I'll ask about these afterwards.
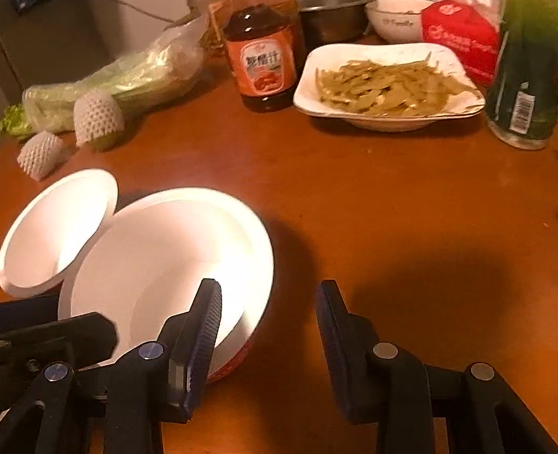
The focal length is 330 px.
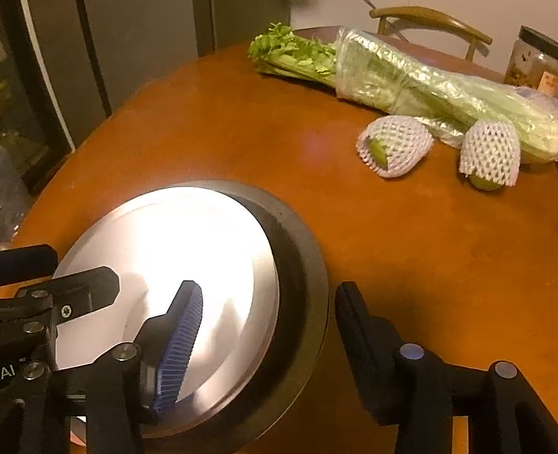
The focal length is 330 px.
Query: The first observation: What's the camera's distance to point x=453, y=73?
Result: 10.2 in
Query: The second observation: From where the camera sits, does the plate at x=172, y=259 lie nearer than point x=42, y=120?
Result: yes
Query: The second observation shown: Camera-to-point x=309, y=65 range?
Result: 13.6 in
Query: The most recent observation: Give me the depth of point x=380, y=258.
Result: 9.0 in
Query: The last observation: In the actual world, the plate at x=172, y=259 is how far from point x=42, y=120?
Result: 68.6 in
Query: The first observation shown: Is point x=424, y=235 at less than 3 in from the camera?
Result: no
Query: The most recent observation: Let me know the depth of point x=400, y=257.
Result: 9.0 in
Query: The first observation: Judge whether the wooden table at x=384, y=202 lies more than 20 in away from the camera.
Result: no
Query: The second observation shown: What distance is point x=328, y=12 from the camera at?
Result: 44.3 in
